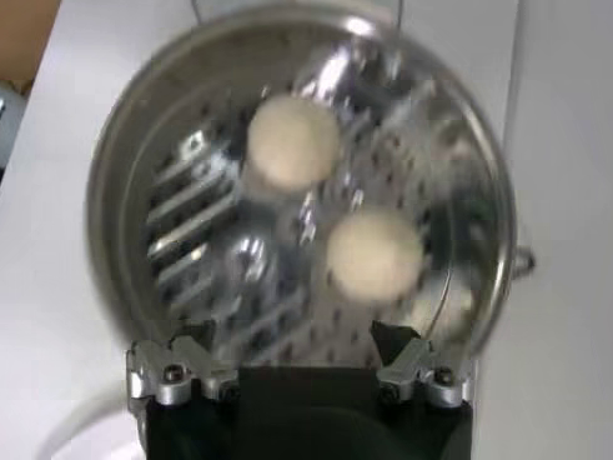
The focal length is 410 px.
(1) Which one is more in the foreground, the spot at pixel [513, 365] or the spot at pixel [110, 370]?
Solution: spot at pixel [110, 370]
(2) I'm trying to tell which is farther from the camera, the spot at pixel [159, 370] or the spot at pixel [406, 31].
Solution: spot at pixel [406, 31]
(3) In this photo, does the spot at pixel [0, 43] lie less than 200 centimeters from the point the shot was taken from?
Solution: Yes.
